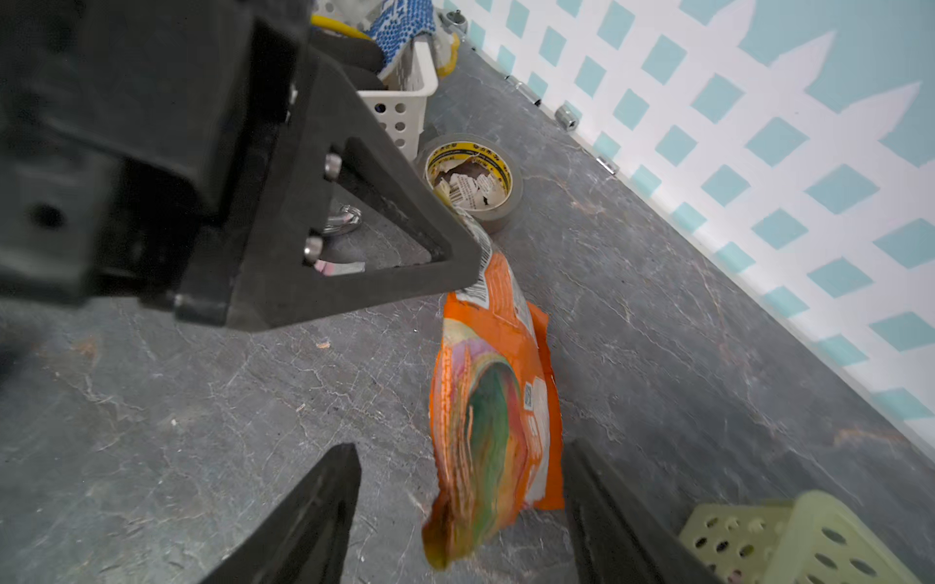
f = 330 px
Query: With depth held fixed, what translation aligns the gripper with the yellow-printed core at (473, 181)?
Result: Right by 0.01 metres; up by 0.03 metres.
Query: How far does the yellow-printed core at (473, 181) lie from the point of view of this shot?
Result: 0.30 metres.
